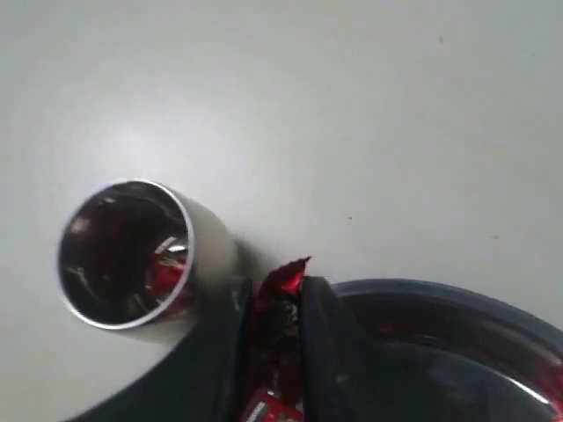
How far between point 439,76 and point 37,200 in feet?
0.910

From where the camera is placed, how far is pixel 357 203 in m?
0.249

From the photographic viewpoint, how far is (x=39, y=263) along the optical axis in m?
0.287

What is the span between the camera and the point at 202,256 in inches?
7.44

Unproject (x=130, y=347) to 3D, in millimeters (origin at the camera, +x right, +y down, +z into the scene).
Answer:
(-87, 91, 255)

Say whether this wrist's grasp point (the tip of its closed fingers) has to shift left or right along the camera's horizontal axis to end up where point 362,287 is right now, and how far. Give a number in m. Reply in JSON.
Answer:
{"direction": "right", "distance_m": 0.039}

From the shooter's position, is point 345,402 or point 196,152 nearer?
point 345,402

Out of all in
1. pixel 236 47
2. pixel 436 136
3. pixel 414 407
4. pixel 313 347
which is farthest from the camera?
pixel 236 47

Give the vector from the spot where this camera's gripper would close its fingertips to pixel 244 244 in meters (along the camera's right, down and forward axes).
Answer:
(-0.021, -0.001, 0.138)

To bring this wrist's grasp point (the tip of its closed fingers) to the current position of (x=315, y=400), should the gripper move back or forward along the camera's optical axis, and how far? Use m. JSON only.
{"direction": "back", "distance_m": 0.033}

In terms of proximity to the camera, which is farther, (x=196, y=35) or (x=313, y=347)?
(x=196, y=35)

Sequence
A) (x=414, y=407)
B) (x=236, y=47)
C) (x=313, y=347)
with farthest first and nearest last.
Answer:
1. (x=236, y=47)
2. (x=313, y=347)
3. (x=414, y=407)

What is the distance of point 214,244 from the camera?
202 millimetres

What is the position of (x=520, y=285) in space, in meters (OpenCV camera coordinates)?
(0.119, 0.046, 0.218)

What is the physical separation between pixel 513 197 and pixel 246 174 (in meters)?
0.151

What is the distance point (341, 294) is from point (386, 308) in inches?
1.02

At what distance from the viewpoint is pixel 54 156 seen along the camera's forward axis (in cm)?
31.1

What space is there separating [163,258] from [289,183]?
8.5cm

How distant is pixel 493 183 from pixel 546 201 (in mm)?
27

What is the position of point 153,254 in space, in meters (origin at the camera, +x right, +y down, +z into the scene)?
(-0.071, 0.035, 0.243)

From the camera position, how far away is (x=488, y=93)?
0.252 m

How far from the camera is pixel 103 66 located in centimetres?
32.7

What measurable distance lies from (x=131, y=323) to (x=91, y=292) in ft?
0.123

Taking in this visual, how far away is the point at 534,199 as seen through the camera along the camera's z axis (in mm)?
229

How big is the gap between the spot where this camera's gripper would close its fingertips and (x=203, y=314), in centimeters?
9.9

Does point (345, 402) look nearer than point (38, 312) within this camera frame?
Yes

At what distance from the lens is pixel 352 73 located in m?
0.276
